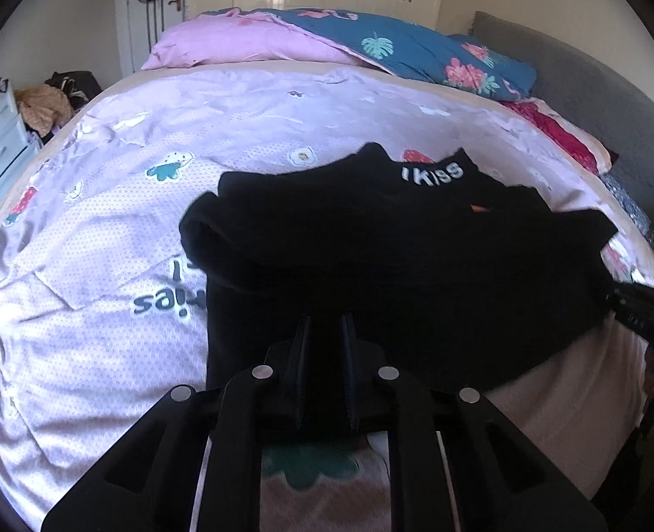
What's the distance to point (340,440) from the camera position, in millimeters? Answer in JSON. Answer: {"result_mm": 117}
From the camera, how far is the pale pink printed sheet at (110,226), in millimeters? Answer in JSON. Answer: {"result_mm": 178}
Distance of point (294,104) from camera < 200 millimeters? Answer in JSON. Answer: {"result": false}
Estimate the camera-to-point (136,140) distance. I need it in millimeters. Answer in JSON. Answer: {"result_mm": 275}
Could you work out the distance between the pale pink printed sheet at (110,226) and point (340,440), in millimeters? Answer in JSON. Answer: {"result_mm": 246}
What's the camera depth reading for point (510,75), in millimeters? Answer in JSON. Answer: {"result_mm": 777}
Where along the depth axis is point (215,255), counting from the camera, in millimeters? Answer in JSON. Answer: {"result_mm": 159}
